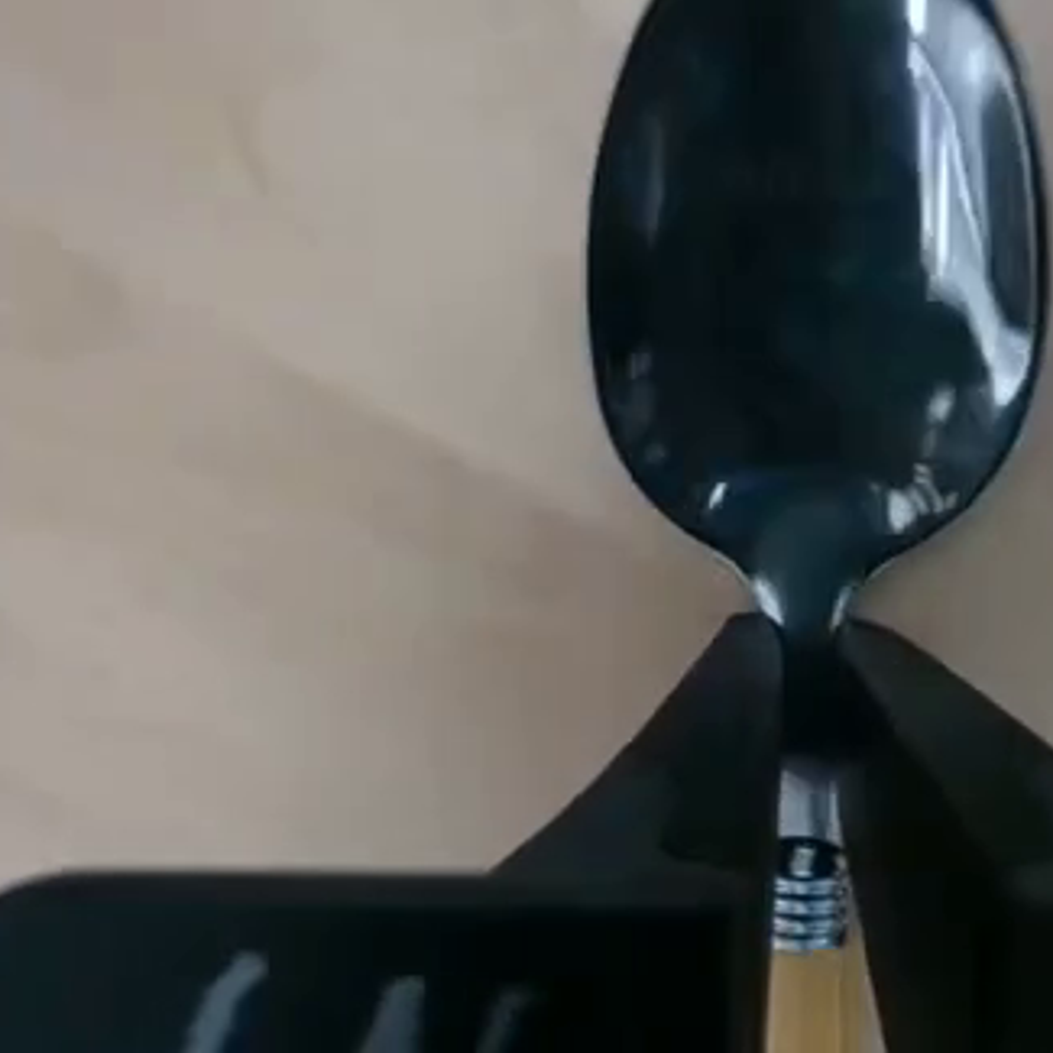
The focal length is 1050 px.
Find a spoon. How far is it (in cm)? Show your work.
Location: (818, 192)
Edge pixels: (594, 348), (1041, 348)
Size in pixels = 1041 - 594 = 447 px
Actual size ~ 4.3 cm
Depth = focal length * actual size / size in pixels = 1050 * 4.3 / 447 = 10.1 cm
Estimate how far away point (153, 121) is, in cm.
11.4
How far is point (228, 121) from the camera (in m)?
0.113
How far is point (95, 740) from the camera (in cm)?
12.7
